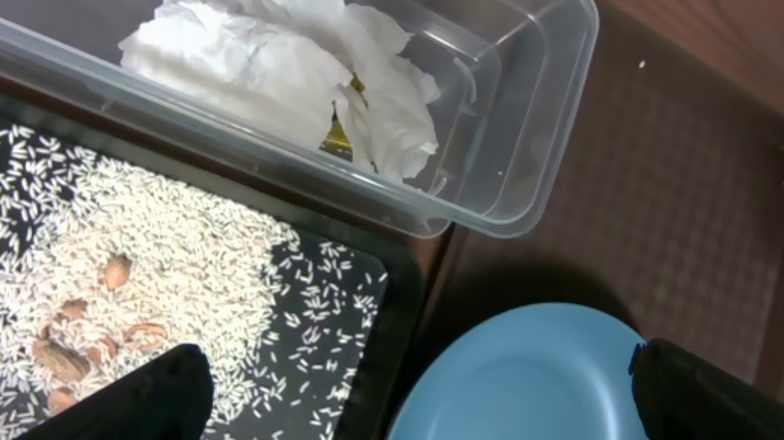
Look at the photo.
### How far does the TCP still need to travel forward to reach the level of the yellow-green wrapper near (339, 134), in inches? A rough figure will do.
6 inches.

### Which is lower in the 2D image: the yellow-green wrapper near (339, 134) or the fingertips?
The fingertips are lower in the 2D image.

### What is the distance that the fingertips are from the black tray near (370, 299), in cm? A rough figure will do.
My estimate: 20 centimeters.

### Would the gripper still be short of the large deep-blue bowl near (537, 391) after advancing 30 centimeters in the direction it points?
no

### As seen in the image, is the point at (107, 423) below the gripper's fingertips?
Yes.

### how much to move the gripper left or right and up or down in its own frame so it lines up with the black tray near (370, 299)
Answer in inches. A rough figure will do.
The sideways and vertical offset from the gripper's axis to the black tray near (370, 299) is 1 inch left and 4 inches down.

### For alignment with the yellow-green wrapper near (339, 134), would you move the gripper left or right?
Left, that's it.

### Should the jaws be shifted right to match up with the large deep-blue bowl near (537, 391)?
yes

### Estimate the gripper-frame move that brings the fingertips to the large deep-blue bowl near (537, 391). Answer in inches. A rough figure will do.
You'd move 3 inches right, 7 inches down and 6 inches forward.

